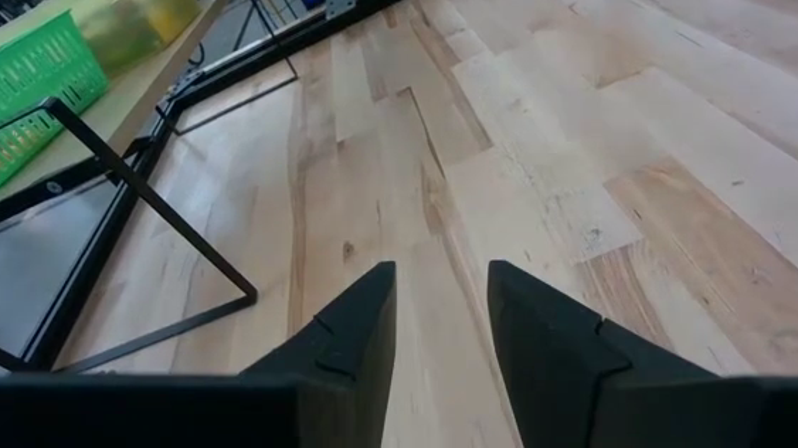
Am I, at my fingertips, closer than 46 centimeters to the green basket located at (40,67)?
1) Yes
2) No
1)
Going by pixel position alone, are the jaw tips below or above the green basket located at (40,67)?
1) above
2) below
2)
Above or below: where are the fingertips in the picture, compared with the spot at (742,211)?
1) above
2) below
2)
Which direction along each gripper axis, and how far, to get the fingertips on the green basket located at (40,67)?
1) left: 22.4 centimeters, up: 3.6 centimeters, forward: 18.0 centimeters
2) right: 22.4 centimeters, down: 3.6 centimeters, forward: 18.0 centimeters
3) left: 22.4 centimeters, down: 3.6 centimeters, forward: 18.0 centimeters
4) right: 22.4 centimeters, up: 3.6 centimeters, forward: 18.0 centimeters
1)
